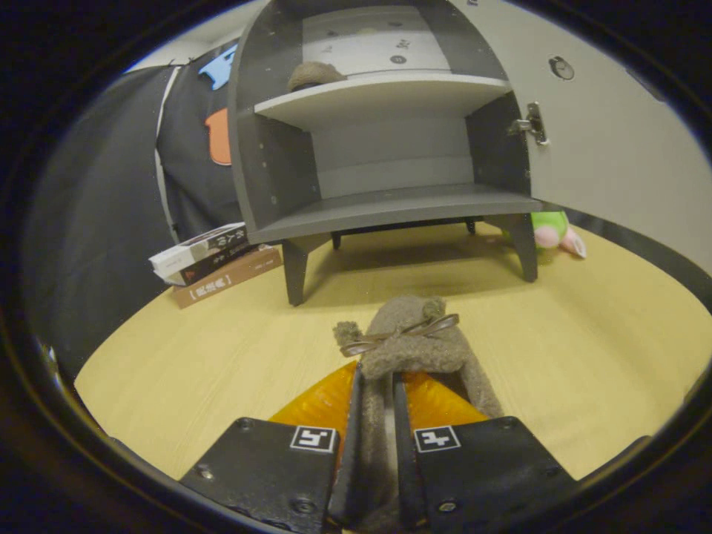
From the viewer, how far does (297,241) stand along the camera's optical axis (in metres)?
0.339

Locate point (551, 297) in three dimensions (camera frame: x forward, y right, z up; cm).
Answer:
(24.8, 27.2, -4.8)

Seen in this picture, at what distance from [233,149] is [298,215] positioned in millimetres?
153

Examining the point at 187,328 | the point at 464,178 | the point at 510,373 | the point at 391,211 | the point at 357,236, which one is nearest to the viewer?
the point at 510,373

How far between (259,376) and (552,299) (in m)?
0.388

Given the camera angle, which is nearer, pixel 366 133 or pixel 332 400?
pixel 332 400

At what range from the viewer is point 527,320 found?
0.222 m

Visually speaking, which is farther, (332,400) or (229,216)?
(229,216)

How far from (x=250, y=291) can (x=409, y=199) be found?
359 millimetres

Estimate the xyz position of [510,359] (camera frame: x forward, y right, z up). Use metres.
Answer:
(0.178, 0.147, -0.103)

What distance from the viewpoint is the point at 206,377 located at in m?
0.221

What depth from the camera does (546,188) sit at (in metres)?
0.189

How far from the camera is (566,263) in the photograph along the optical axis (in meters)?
0.320

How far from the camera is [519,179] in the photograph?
0.833 feet

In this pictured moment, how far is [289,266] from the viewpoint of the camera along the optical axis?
0.343 meters

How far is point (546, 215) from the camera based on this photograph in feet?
1.006

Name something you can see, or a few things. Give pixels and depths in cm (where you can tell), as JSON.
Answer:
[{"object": "plush toy", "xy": [557, 232], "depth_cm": 29.9}, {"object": "shoe cabinet", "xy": [383, 148], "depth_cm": 45.7}, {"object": "slipper", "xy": [404, 345]}]

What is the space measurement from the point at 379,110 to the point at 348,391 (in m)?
0.457
